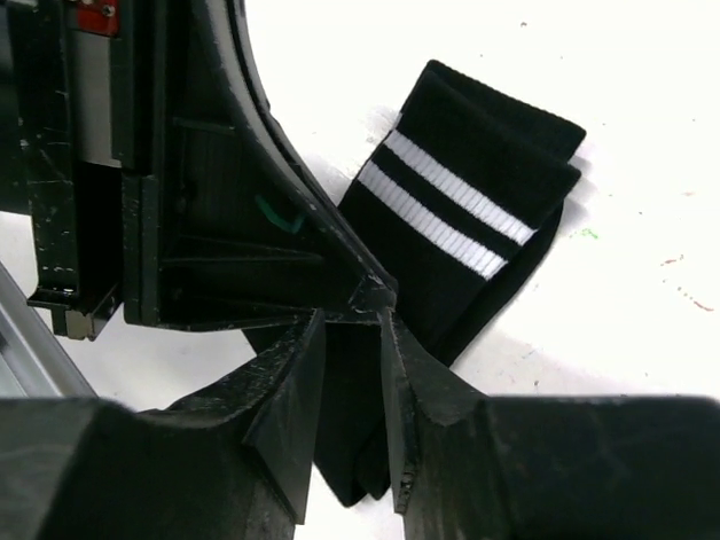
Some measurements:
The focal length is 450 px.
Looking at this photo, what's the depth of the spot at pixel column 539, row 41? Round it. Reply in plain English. From the lens, the spot at pixel column 539, row 41 is about 20 centimeters away.
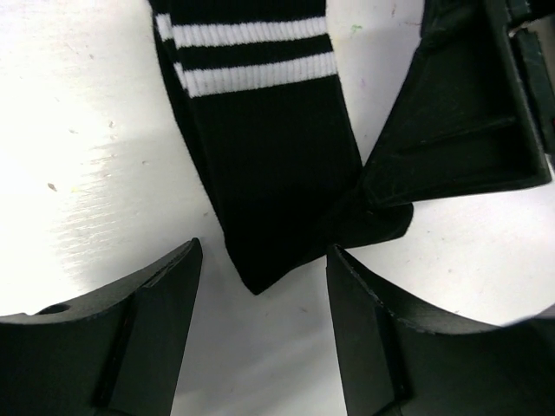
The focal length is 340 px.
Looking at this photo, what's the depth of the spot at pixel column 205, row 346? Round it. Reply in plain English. From the lens, the spot at pixel column 205, row 346 is about 16 centimeters away.
